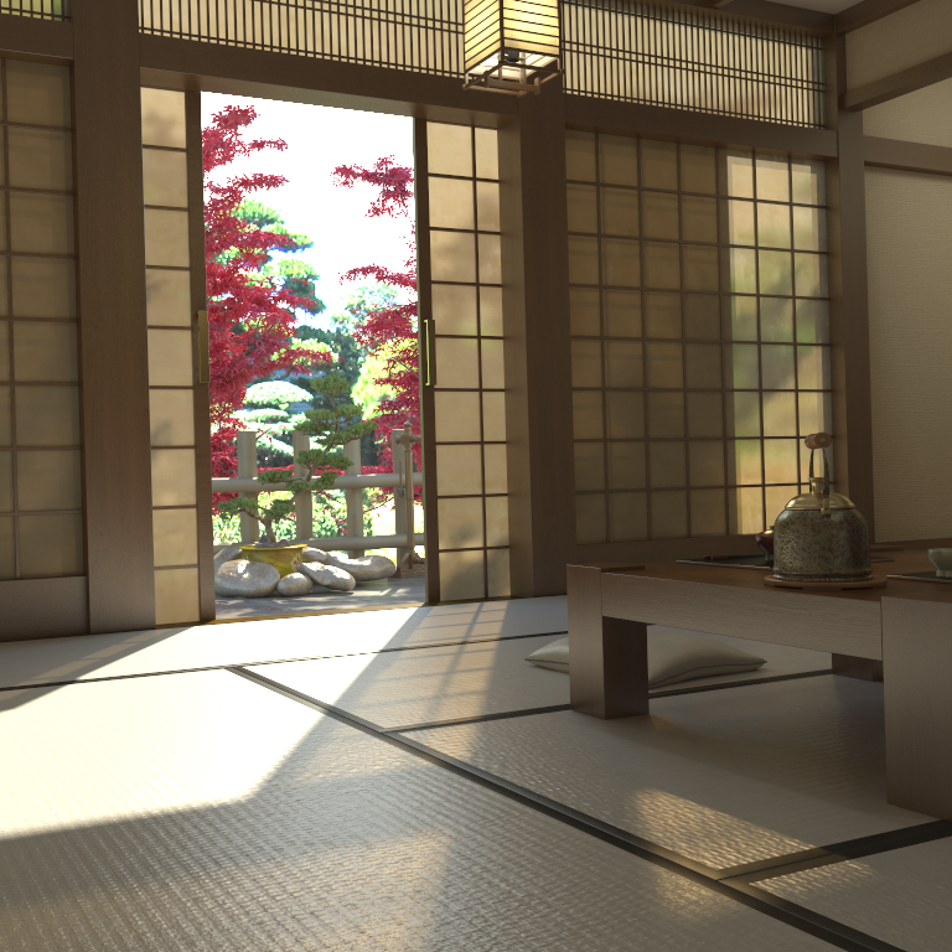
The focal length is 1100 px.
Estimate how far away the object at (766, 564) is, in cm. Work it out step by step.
Edges: (676, 561), (890, 561)
True size ≈ 52.0 cm
Size in the image = 890 − 676 = 214 px
Depth = focal length × true size ÷ size in the image = 1100 × 52.0 ÷ 214 = 267.3 cm
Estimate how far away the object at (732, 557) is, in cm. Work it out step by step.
Edges: (706, 557), (763, 554)
True size ≈ 14.2 cm
Size in the image = √((763 − 706)² + (557 − 554)²) = 57 px
Depth = focal length × true size ÷ size in the image = 1100 × 14.2 ÷ 57 = 274.0 cm
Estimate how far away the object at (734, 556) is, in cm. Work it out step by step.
Edges: (705, 558), (764, 555)
True size ≈ 14.9 cm
Size in the image = √((764 − 705)² + (558 − 555)²) = 59 px
Depth = focal length × true size ÷ size in the image = 1100 × 14.9 ÷ 59 = 277.8 cm
